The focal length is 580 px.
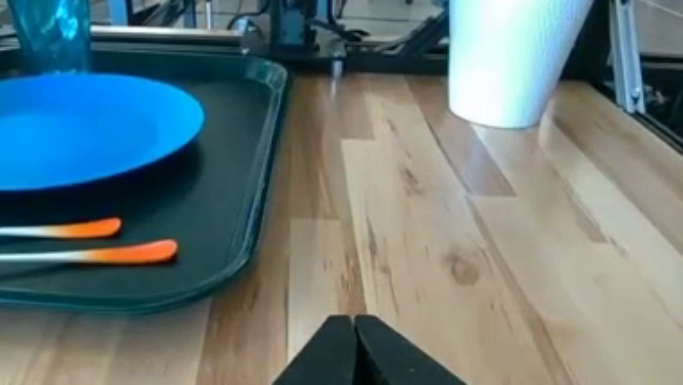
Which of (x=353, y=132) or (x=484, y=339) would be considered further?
(x=353, y=132)

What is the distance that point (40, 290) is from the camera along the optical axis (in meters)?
0.315

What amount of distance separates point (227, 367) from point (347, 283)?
0.316ft

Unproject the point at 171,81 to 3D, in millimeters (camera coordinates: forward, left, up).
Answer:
(652, 191, 123)

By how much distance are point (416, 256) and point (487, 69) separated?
0.256 meters

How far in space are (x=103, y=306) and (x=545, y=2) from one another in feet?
1.414

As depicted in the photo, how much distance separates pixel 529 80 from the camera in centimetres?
55.8

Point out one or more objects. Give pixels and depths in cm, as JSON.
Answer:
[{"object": "white pot", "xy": [516, 17], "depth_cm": 52.6}, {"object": "plate", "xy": [44, 128], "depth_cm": 50.8}]

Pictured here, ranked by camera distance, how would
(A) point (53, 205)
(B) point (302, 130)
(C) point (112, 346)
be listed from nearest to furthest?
(C) point (112, 346) → (A) point (53, 205) → (B) point (302, 130)

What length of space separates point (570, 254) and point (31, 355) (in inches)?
12.92

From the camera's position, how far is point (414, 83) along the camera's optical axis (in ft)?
2.262

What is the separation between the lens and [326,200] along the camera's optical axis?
43.2 cm

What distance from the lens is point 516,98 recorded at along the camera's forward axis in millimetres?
567

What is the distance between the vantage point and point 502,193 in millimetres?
463

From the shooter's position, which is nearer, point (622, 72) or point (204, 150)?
point (204, 150)

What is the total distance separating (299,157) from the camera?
19.54 inches

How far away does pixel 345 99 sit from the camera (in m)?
0.627

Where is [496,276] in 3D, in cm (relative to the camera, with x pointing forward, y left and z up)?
(36.1, -9.5, -5.2)
